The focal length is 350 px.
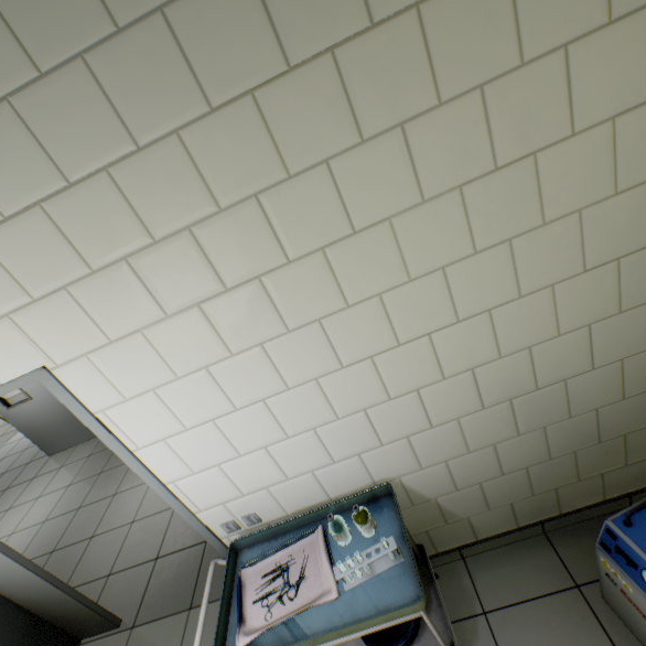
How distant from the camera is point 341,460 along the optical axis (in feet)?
5.63

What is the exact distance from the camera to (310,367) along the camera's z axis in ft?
4.80

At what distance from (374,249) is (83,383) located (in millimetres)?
1265

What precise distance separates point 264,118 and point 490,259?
904 millimetres

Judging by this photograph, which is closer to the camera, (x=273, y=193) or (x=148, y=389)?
(x=273, y=193)

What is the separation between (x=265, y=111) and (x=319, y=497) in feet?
5.68

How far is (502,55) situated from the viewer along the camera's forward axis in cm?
101

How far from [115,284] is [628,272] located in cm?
192

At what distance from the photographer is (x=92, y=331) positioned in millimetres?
1338

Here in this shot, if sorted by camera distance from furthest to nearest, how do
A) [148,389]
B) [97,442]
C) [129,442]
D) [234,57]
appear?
[97,442]
[129,442]
[148,389]
[234,57]

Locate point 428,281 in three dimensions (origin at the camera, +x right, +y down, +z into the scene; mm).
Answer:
(395, -154, 1314)

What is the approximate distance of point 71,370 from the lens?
1.41 metres

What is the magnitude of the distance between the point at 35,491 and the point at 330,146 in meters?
6.31

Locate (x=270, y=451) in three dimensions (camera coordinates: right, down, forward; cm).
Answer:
(-25, 61, 167)

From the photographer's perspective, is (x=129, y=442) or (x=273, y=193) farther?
(x=129, y=442)

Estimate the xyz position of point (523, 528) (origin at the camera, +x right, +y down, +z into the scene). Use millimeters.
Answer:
(1175, 1208, 2036)

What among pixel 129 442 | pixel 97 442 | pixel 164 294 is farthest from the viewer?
pixel 97 442

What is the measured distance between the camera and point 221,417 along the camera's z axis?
156 cm

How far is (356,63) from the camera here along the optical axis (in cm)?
100

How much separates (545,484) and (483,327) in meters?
1.13

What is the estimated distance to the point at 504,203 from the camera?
1.20 m

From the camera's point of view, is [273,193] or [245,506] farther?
[245,506]

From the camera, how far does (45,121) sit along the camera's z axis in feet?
3.39
